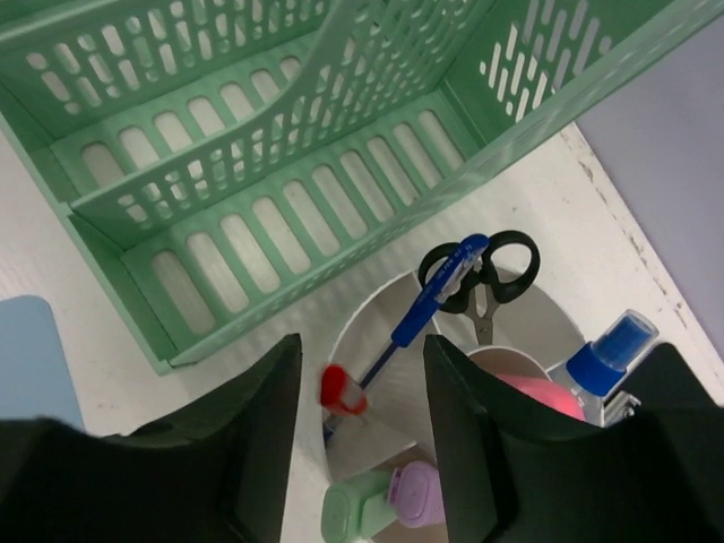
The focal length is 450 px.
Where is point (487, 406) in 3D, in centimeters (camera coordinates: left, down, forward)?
(-2.2, 2.5, 8.3)

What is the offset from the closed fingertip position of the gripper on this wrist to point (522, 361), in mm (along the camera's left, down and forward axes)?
(-68, 14, 41)

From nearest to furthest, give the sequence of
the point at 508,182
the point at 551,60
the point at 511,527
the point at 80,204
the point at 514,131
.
the point at 511,527, the point at 514,131, the point at 80,204, the point at 551,60, the point at 508,182

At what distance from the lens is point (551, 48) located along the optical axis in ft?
0.779

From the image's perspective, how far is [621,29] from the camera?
20.3 cm

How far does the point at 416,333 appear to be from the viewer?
0.684 ft

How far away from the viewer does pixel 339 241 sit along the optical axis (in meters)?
0.303

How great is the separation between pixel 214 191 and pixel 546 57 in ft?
0.675

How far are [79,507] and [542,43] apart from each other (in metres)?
0.277

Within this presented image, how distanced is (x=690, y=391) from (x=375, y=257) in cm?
28.1

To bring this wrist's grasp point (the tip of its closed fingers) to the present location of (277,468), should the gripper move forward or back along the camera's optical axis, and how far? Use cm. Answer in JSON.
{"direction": "back", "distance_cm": 4.2}

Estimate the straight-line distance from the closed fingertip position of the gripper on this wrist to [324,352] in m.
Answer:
0.147

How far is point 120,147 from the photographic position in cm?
27.9

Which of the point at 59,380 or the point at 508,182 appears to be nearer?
the point at 59,380

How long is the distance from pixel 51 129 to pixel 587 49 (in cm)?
29.9

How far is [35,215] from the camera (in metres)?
0.264

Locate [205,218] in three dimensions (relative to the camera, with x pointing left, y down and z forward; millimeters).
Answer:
(104, -36, 284)

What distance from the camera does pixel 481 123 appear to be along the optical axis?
1.038 feet

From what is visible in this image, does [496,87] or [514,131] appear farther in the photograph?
[496,87]

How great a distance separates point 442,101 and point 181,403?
27.8 cm

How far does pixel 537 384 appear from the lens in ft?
0.522

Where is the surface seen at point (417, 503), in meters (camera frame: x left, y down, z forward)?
(-0.019, 0.087, 0.168)

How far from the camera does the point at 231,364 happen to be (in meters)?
0.277

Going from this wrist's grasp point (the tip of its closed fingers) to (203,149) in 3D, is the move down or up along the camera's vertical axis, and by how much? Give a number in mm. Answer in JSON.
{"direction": "up", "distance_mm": 83}

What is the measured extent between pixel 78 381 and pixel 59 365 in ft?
0.046

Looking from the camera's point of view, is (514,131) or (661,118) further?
(661,118)

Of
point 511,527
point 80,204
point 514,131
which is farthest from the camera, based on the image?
point 80,204
